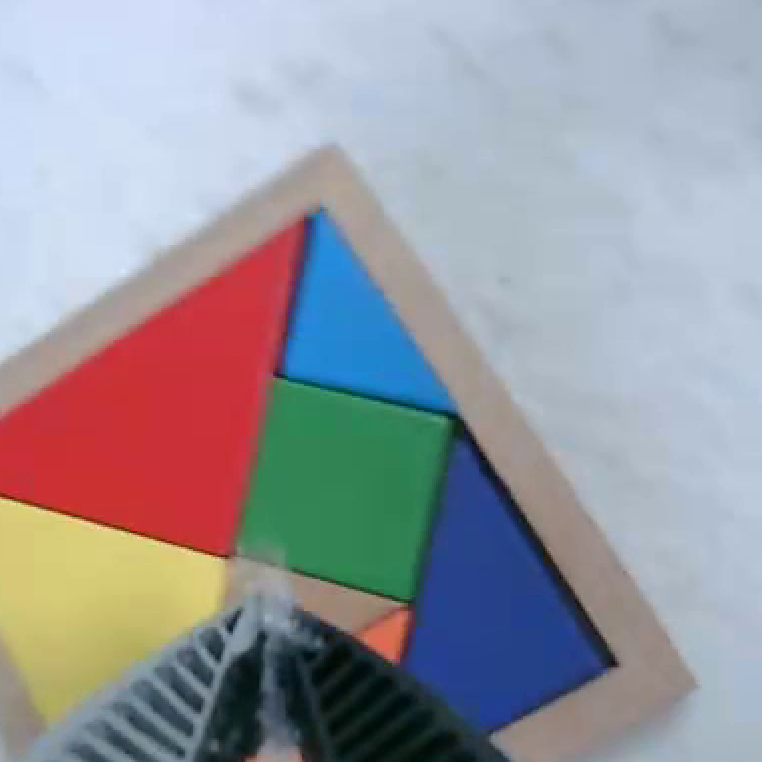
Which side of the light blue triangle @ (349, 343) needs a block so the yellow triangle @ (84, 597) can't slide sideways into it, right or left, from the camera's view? Left
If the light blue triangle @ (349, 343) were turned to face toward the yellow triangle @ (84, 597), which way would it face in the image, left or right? Left
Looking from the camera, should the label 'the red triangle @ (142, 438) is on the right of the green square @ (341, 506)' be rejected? Yes
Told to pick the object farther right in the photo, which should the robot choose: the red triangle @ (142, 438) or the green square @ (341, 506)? The green square
